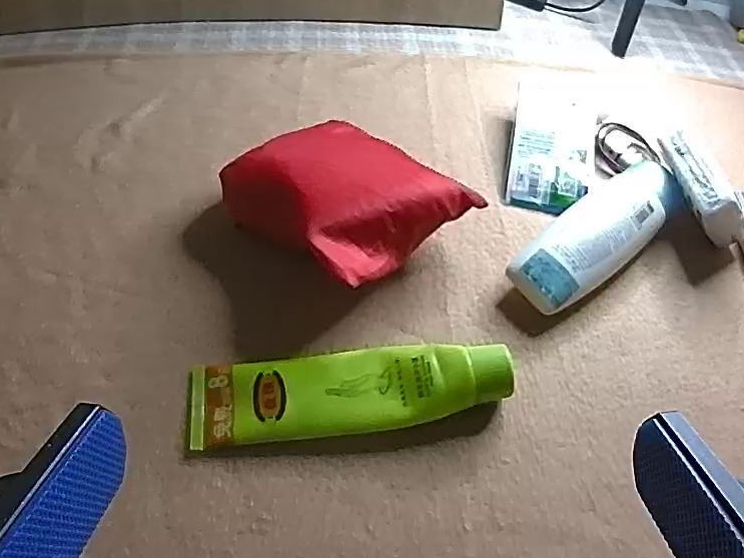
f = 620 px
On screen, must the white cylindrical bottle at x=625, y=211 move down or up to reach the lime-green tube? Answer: Down.
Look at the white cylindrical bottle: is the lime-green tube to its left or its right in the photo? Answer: Left.
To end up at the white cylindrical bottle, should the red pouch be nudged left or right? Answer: Right.
